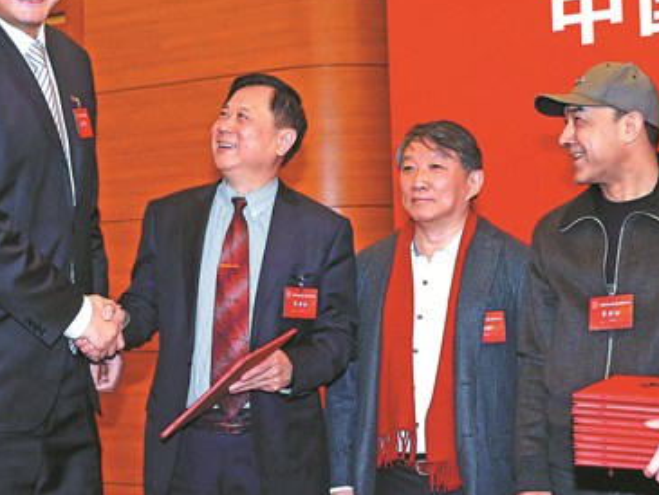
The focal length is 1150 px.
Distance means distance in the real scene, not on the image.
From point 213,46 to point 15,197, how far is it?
293 cm

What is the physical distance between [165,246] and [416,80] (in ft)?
5.86

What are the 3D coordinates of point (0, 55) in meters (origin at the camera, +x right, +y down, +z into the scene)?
(-0.69, -0.40, 2.43)

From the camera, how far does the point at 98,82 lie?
5580 millimetres

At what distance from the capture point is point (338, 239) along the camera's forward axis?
319 cm

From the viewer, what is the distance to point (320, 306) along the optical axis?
3.15m

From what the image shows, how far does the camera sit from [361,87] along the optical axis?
495 cm

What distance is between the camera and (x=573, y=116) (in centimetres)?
302

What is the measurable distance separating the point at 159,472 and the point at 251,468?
244 mm

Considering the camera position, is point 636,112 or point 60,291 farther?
point 636,112

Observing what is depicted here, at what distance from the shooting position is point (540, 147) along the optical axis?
172 inches

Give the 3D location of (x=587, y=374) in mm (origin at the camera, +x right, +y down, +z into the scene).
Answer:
(636, 314, 2804)

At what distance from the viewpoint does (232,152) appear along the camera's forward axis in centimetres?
322

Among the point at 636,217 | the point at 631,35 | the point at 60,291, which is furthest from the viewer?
the point at 631,35

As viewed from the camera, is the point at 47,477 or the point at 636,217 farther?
the point at 636,217

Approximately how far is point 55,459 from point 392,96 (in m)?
2.64

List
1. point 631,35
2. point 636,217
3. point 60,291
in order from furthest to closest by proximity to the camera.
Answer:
point 631,35
point 636,217
point 60,291

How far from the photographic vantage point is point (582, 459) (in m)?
2.12

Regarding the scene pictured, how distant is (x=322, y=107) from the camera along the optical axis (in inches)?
194

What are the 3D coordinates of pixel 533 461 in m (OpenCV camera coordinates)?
(0.51, 0.54, 2.88)

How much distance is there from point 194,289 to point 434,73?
1.87 metres

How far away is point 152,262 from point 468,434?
0.99 metres
